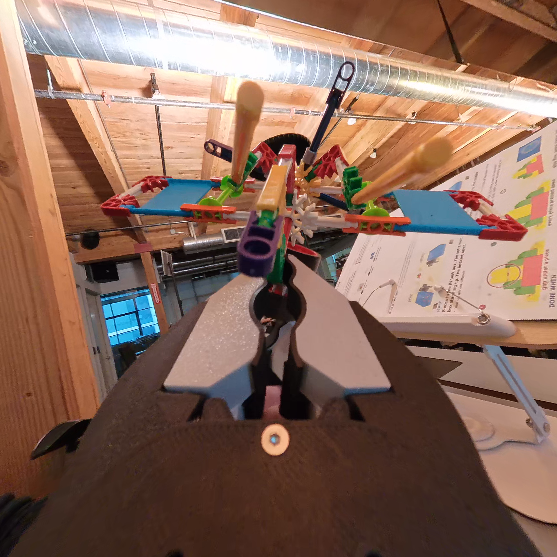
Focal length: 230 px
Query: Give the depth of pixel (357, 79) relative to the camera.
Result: approx. 190.7 cm
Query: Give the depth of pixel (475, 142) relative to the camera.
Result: approx. 483.2 cm
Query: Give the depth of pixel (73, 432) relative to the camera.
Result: approx. 52.1 cm
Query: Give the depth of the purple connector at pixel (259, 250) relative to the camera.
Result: approx. 8.5 cm
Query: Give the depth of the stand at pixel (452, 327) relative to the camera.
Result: approx. 25.6 cm
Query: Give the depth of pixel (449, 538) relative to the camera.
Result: approx. 3.8 cm
